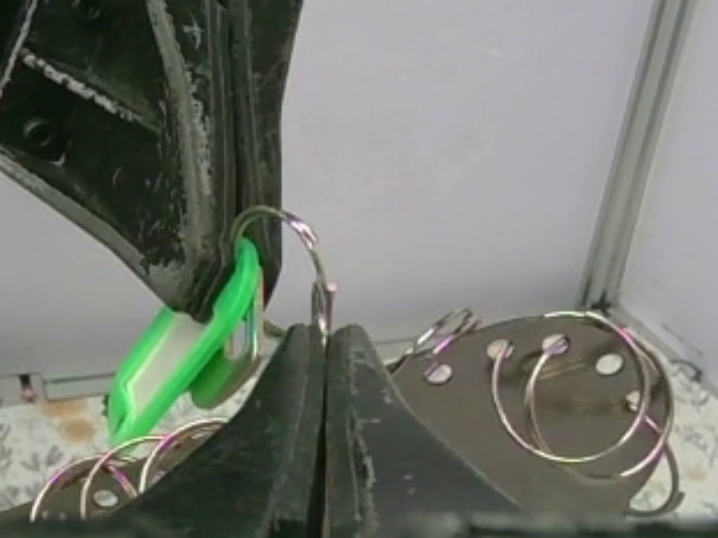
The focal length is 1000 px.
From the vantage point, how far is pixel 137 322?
3.118ft

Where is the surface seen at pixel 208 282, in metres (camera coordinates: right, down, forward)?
(-0.027, 0.002, 0.176)

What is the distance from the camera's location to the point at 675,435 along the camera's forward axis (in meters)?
0.916

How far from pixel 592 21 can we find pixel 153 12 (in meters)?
0.879

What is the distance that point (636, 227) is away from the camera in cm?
111.3

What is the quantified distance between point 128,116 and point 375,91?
75.2cm

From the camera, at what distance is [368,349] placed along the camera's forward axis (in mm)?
133

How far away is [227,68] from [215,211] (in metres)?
0.032

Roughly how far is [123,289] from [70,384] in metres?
0.100

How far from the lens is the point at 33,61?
207mm

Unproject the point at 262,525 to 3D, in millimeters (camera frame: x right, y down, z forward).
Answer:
(-7, 19, 76)

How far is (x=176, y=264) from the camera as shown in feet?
0.584

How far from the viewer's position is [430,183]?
1.014 meters

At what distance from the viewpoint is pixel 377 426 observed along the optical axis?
103 mm

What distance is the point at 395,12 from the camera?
906 millimetres

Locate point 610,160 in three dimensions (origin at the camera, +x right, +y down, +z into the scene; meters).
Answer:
(0.274, -0.120, 1.097)

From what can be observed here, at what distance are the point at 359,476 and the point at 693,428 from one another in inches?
35.57

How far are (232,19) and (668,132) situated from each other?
0.928 metres
